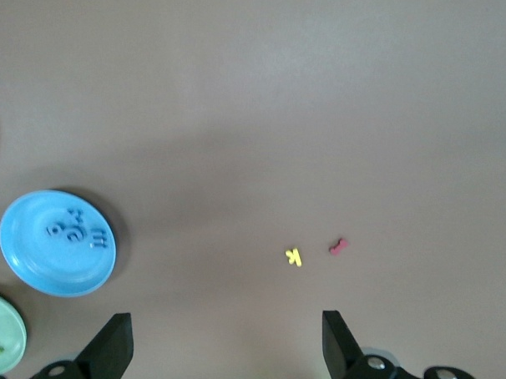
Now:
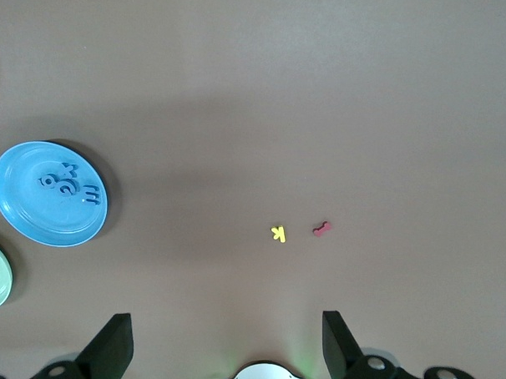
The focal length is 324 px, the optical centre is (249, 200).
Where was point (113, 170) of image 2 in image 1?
[119, 212]
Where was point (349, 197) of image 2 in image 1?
[362, 210]
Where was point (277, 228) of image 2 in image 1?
[292, 251]
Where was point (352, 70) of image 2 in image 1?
[347, 82]
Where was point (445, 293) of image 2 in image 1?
[480, 300]
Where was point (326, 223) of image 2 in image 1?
[341, 240]
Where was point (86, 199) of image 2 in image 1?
[94, 244]
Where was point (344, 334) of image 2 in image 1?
on the gripper
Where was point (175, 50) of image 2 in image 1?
[168, 86]
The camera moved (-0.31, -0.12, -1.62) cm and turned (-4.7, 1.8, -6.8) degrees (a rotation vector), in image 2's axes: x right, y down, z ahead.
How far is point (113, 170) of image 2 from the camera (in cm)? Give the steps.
In image 1: (119, 212)
Lens distortion: small
Corrected for the turn = (119, 212) rotated by (4.7, -1.8, 6.8) degrees = (108, 169)
Parallax in x = 108 - 113 = -5 px, too small to triangulate
Depth ≈ 56.9 cm
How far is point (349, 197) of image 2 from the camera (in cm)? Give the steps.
In image 1: (362, 210)
Lens distortion: small
Corrected for the turn = (362, 210) rotated by (4.7, -1.8, 6.8) degrees = (350, 196)
Parallax in x = 350 - 349 = 1 px, too small to triangulate
Depth ≈ 58.8 cm
